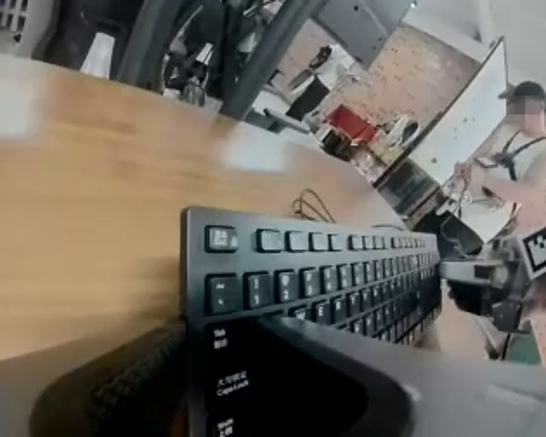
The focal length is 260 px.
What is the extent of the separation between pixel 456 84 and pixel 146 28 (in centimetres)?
417.3

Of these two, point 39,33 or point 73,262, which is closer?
point 73,262

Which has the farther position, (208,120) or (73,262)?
(208,120)

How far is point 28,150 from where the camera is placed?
0.151 metres

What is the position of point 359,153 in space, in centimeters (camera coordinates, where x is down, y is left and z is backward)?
(-92.7, -127.5, -372.0)

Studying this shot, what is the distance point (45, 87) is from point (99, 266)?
241 mm

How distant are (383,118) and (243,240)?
4193 mm

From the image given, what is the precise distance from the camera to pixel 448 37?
9.927 ft

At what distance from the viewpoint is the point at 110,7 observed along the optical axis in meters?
0.545

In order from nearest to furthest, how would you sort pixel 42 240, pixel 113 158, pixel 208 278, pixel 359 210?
pixel 208 278
pixel 42 240
pixel 113 158
pixel 359 210

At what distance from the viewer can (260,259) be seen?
112 millimetres

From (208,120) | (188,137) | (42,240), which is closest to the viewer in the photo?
(42,240)

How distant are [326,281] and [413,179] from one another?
3489 millimetres

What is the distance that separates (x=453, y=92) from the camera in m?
3.081

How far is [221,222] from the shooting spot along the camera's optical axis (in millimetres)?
105

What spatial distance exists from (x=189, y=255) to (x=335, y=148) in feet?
13.526

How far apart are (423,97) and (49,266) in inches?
168.70

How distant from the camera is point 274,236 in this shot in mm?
117

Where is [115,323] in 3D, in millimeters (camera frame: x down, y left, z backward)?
(62, 87, -127)

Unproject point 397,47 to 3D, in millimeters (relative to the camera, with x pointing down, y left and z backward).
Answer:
(-2604, -2048, -3525)

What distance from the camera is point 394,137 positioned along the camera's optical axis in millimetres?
3330

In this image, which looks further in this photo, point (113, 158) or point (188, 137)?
point (188, 137)

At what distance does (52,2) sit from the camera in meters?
0.471
